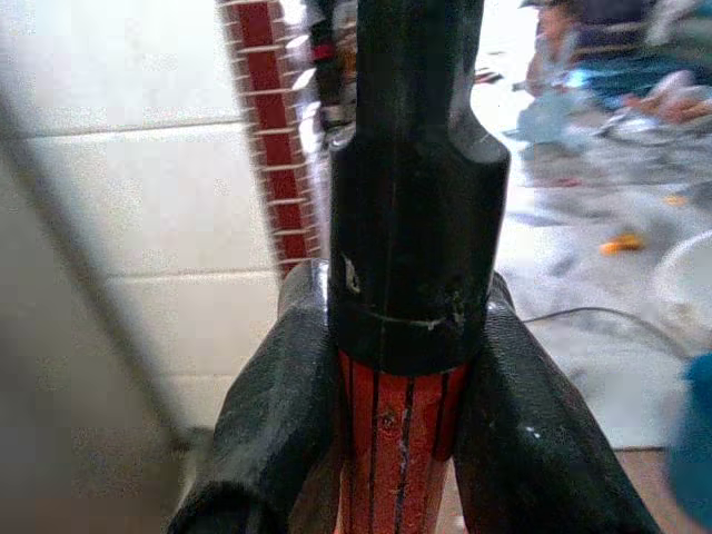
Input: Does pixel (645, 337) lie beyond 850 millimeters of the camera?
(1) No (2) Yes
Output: (2) Yes
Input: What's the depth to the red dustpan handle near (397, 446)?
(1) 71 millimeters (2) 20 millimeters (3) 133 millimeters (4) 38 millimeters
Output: (1) 71 millimeters
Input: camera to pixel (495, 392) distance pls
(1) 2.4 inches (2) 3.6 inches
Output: (1) 2.4 inches
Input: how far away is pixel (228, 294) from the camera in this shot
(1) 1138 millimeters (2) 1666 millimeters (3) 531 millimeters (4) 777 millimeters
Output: (4) 777 millimeters
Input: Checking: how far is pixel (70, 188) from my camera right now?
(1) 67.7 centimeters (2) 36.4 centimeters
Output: (1) 67.7 centimeters
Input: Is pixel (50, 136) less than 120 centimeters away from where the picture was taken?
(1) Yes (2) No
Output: (1) Yes
